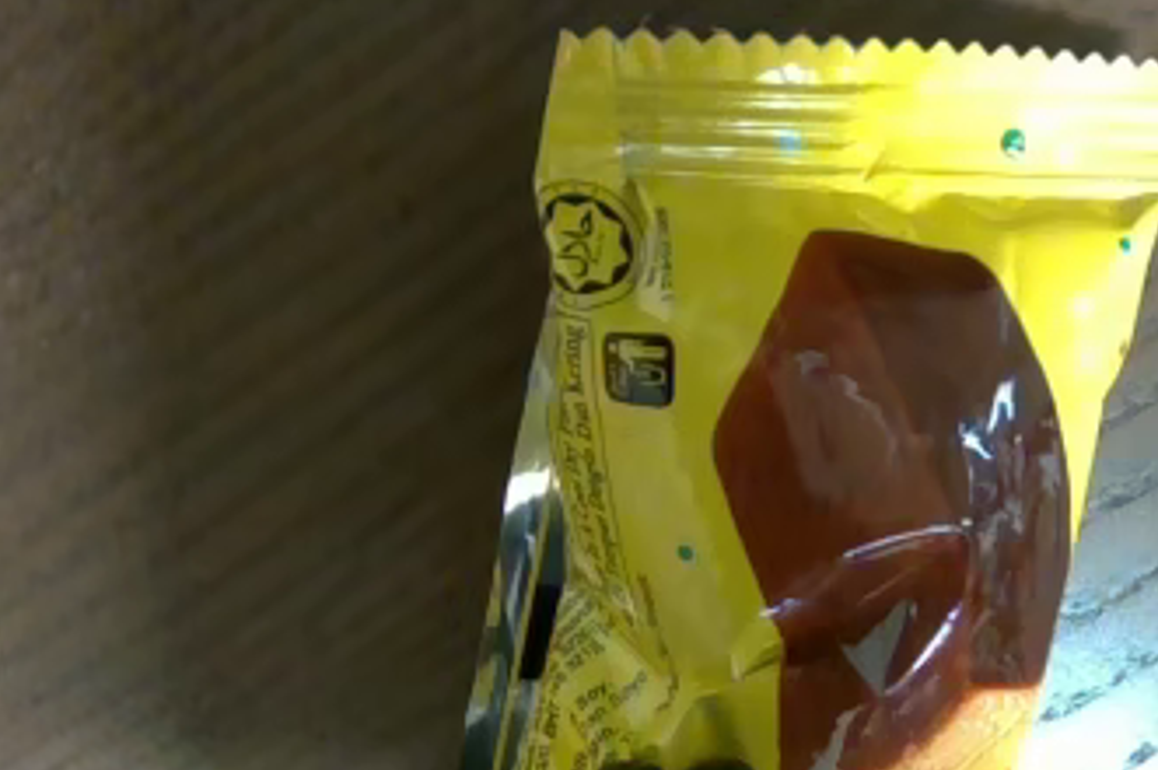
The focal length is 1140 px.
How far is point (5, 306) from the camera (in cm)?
10.9
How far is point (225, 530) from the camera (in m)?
0.112
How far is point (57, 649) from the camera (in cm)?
11.4
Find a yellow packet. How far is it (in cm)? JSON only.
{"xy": [851, 218], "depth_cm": 8.8}
